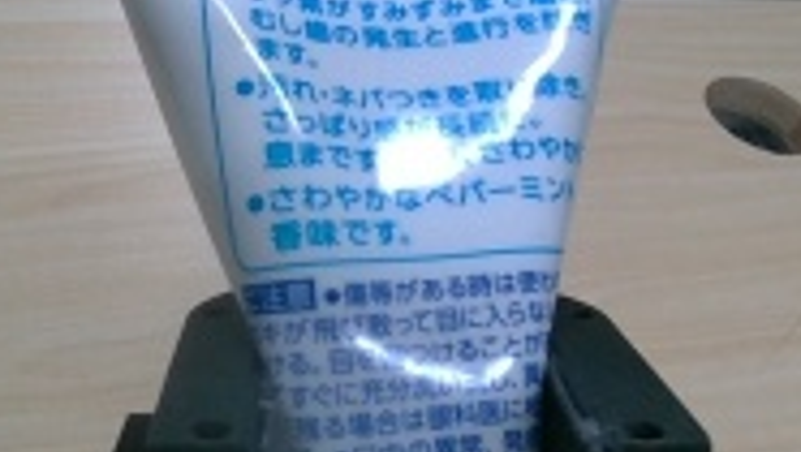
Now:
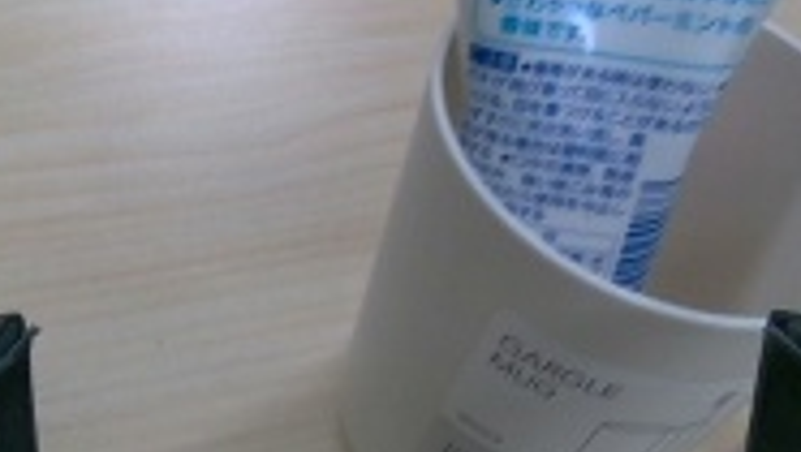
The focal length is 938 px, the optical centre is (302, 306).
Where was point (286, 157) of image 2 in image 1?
out of view
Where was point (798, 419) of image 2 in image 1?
on the gripper
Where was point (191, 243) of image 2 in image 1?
out of view
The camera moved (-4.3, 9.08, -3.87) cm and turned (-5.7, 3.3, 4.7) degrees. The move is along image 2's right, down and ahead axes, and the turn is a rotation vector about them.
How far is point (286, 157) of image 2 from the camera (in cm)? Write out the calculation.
Match in image 1: out of view, so can't triangulate
Depth by eye ≈ 25.8 cm
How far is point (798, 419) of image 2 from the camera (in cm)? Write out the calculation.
Match in image 1: it moves with the camera, so can't triangulate
Depth by eye ≈ 8.7 cm
